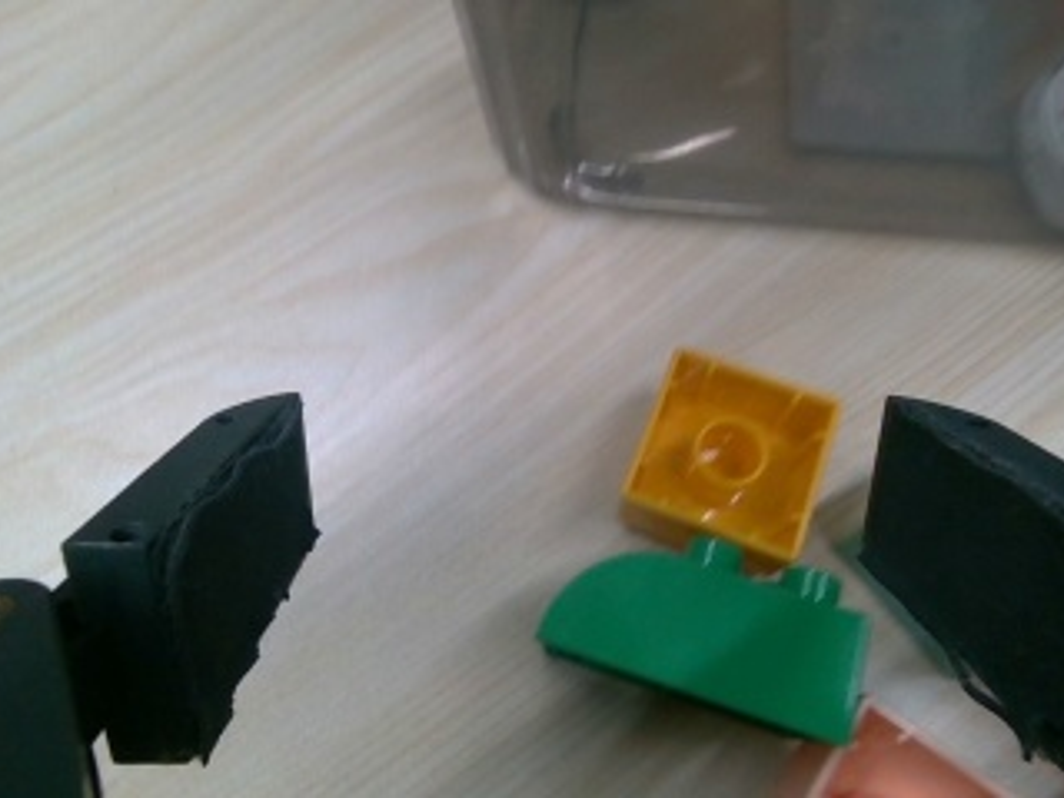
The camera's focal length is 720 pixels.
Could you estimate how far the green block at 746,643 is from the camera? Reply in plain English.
The green block at 746,643 is at a depth of 10.9cm.
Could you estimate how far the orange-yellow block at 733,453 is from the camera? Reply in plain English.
The orange-yellow block at 733,453 is at a depth of 13.6cm.
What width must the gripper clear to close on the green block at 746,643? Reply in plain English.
Edge to edge, the green block at 746,643 spans 2.5cm.
